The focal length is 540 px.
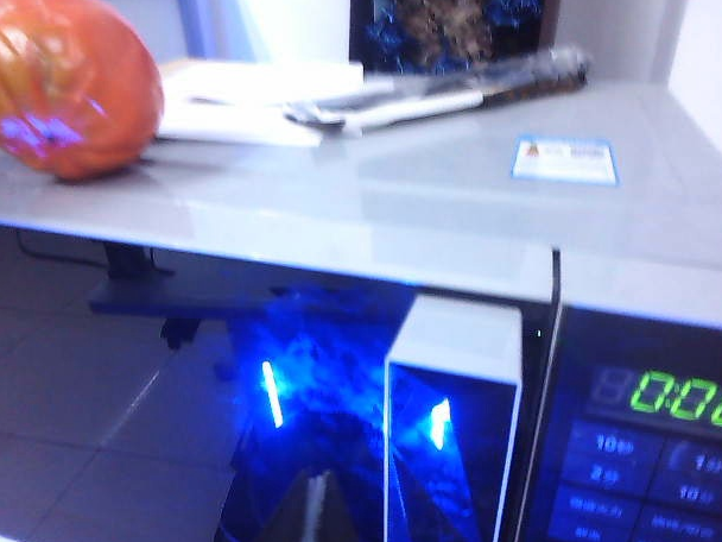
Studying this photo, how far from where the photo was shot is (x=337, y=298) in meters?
0.186

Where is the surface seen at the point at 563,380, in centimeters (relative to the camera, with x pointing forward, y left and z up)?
(17.4, -6.5, -3.5)

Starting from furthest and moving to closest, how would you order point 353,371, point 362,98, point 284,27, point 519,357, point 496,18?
point 284,27
point 496,18
point 362,98
point 353,371
point 519,357

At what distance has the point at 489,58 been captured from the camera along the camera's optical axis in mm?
570

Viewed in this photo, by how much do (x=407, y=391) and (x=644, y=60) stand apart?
25.25 inches

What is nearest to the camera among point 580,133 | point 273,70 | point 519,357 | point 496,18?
point 519,357

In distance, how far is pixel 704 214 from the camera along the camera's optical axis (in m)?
0.204

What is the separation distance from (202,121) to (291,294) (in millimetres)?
172

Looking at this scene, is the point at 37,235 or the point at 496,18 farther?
the point at 496,18

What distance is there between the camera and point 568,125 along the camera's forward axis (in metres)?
0.308

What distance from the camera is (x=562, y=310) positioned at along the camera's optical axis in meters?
0.162

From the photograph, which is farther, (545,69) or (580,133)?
(545,69)

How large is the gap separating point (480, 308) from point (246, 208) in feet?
0.341

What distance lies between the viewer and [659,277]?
6.60 inches

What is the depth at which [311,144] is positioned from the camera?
28.5 cm

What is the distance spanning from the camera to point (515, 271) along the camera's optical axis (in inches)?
6.83

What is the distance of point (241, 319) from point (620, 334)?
130 millimetres

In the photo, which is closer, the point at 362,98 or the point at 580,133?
the point at 580,133

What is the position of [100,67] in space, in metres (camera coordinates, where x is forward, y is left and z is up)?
(0.210, 0.101, 0.079)

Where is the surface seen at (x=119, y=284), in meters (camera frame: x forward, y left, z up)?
(0.217, 0.096, -0.005)

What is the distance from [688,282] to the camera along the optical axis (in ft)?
0.543

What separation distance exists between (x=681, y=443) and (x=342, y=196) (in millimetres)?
149

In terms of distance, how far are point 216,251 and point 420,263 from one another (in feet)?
0.238
